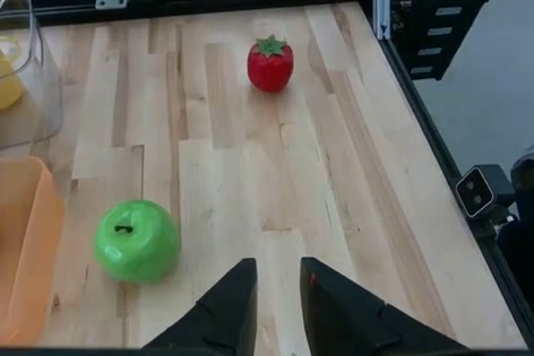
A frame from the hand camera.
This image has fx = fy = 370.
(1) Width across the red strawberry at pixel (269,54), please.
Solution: 5.8 centimeters
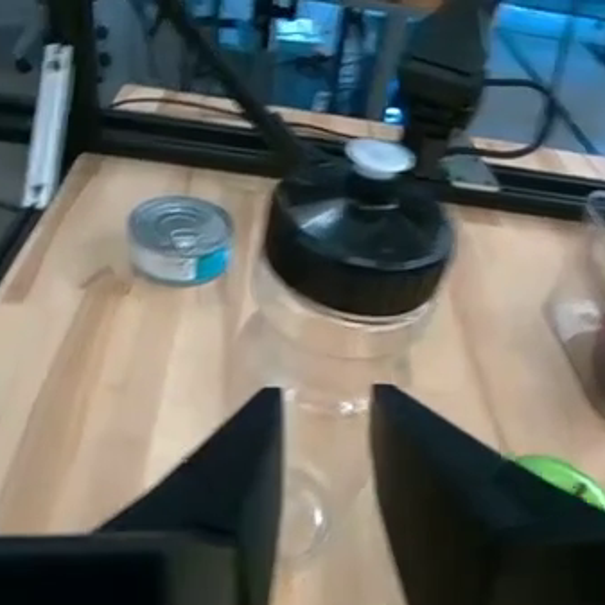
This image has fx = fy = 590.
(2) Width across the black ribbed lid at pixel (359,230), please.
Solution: 6.0 centimeters
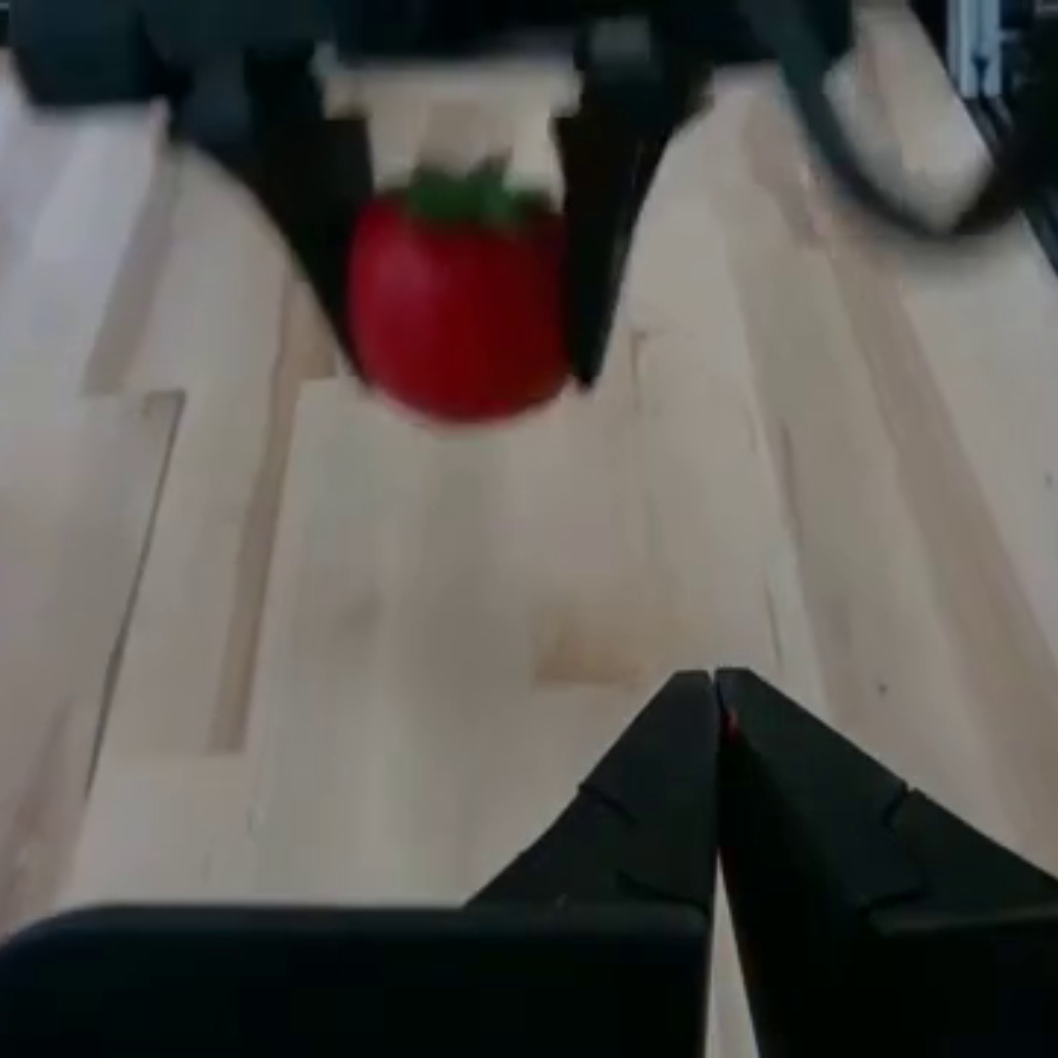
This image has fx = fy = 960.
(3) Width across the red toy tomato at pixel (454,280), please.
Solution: 5.1 centimeters
